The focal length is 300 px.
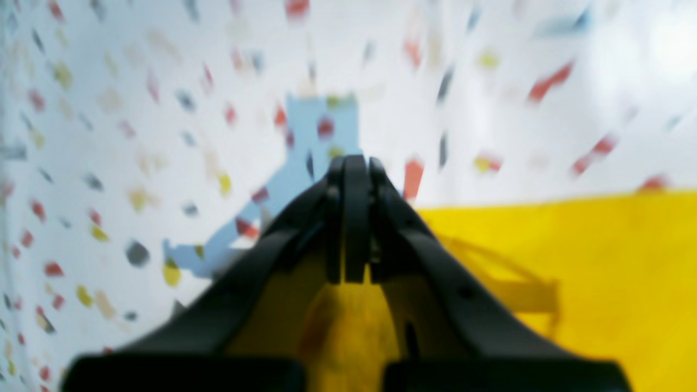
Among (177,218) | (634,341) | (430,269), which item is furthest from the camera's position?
(177,218)

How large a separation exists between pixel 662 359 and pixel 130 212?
10.35 inches

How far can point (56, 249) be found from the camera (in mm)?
172

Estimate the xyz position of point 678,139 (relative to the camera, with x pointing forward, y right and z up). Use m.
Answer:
(0.123, 0.138, 0.025)

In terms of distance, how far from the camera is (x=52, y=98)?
0.175 m

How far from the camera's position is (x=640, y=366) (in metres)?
0.119

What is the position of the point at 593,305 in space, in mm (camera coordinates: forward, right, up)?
(124, 101, -45)

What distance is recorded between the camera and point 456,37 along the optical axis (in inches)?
5.44

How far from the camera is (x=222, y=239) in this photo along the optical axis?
0.155m

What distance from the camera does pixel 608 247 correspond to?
0.124 metres

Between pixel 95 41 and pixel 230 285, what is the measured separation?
199 mm

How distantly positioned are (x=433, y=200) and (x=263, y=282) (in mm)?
96

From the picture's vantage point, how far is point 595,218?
126 mm

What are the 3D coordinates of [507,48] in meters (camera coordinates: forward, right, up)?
(0.135, 0.070, 0.069)

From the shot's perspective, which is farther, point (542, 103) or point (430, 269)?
point (542, 103)

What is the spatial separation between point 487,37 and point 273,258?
13.7 centimetres

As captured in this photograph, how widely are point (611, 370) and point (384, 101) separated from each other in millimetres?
128

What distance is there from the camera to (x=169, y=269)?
0.160m

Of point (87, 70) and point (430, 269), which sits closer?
point (430, 269)

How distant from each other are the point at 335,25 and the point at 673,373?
214 millimetres

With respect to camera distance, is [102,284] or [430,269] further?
[102,284]

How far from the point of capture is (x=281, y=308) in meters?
0.073

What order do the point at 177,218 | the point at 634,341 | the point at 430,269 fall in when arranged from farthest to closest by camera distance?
the point at 177,218 > the point at 634,341 > the point at 430,269
